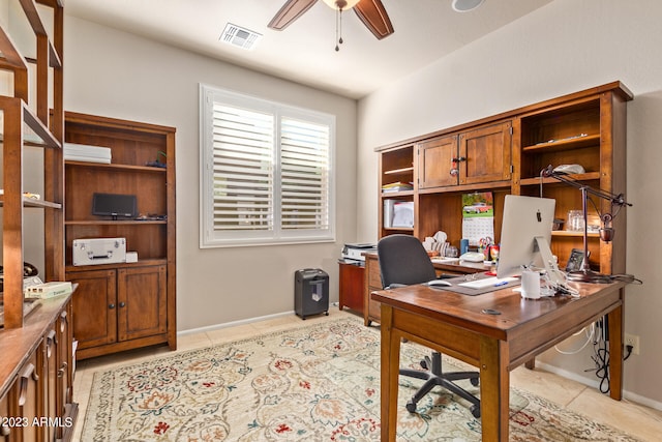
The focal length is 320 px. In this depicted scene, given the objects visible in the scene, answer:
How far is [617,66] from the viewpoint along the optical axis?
2287 millimetres

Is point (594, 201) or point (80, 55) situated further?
point (80, 55)

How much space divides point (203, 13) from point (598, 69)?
3.11 metres

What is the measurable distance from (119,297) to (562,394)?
3.45m

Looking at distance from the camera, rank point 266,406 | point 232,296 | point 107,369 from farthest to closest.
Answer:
point 232,296
point 107,369
point 266,406

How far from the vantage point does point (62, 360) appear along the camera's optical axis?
1.70 metres

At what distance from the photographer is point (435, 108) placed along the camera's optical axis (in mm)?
3570

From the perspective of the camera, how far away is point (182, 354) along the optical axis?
2852 mm

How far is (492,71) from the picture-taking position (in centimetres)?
303

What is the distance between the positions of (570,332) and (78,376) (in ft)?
10.8

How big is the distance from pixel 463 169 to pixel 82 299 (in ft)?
11.0

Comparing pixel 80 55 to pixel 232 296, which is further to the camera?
pixel 232 296

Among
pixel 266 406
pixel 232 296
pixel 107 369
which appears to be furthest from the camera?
pixel 232 296

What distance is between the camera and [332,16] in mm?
2740

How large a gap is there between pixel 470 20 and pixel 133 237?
364cm

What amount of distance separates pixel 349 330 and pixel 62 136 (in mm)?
2859

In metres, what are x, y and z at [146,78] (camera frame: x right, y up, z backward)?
(-1.78, 1.37, -3.12)

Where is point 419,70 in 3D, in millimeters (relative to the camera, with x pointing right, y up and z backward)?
(1019, 1728, -3732)

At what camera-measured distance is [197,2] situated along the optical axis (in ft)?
8.41

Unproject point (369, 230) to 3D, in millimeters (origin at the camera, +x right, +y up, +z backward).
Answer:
(527, -127, -4406)

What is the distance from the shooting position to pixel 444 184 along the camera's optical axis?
310 centimetres

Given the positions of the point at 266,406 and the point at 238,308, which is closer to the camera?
the point at 266,406

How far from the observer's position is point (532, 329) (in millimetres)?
1321
